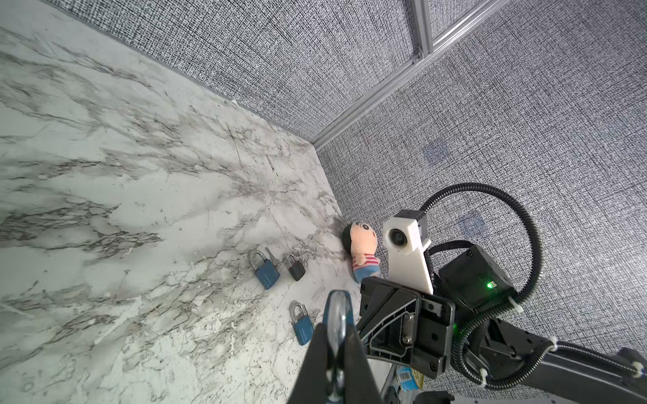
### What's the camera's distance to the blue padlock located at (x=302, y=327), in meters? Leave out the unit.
0.39

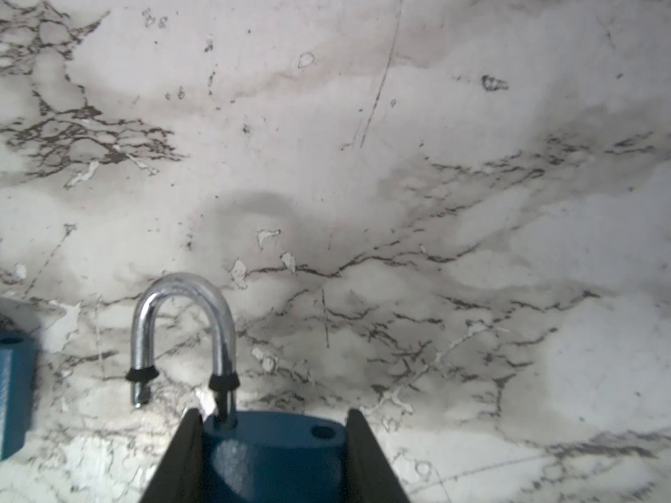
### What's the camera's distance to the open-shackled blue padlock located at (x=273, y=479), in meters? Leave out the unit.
0.08

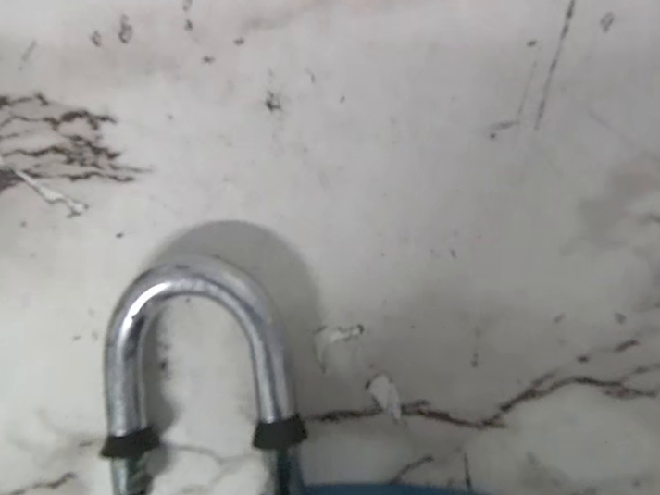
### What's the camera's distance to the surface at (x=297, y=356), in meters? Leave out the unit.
0.10

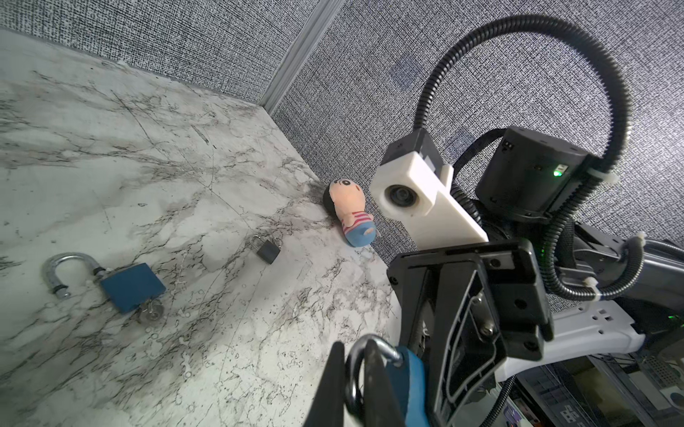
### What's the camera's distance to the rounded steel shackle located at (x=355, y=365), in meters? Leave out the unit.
0.08

